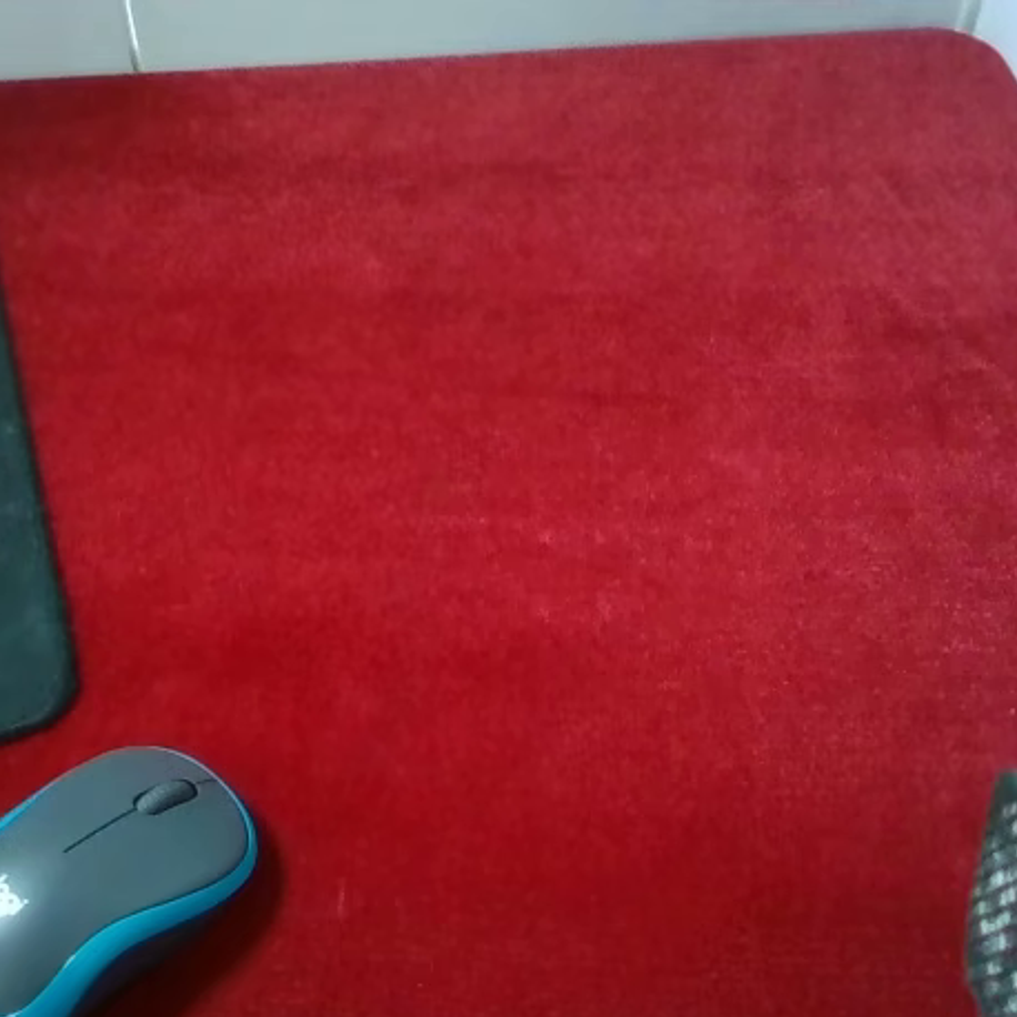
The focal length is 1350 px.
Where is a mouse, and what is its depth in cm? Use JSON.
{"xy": [103, 889], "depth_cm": 34.7}
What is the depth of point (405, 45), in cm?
65.0
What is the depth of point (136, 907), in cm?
34.7
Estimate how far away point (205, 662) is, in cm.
43.0
